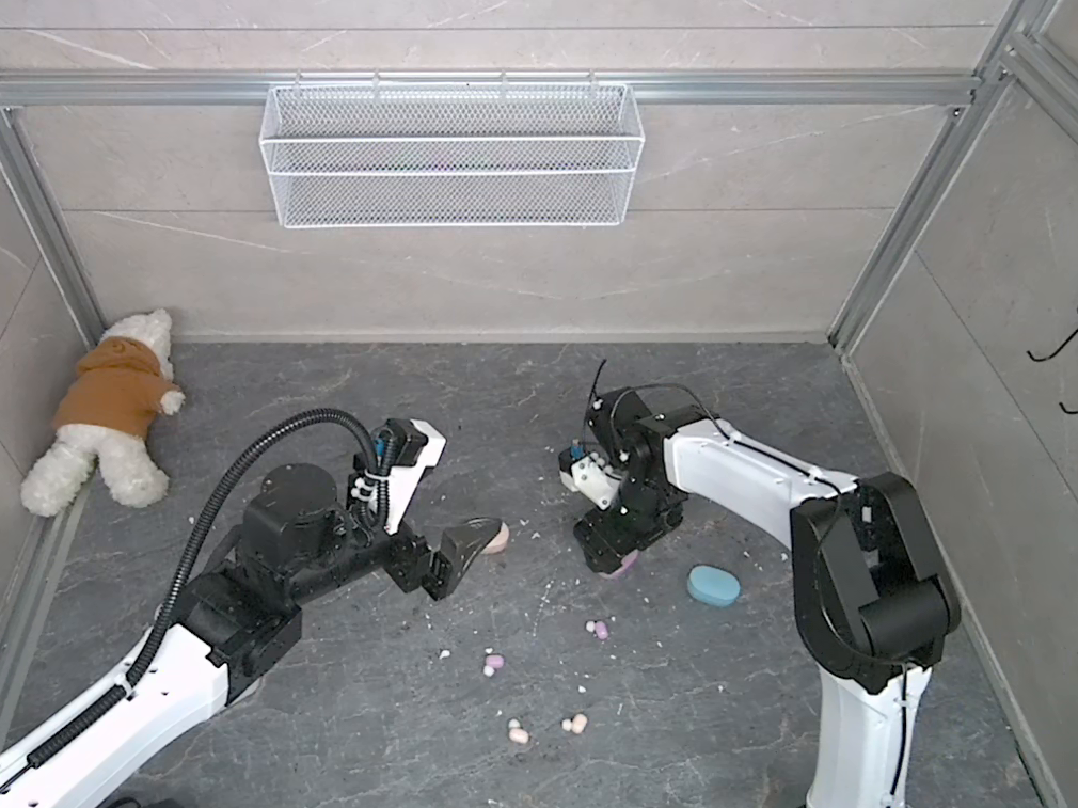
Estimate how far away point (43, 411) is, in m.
1.058
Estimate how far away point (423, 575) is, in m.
0.676
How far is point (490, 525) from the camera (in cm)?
69.1
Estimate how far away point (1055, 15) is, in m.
0.861
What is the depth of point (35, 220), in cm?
105.2
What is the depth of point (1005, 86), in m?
0.925
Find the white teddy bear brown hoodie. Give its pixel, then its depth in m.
(116, 391), 1.070 m
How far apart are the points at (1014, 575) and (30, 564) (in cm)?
123.9
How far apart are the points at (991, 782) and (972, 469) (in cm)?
37.4
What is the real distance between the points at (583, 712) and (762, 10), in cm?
81.8
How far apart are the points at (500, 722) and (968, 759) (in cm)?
50.5
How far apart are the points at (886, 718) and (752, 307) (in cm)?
77.8
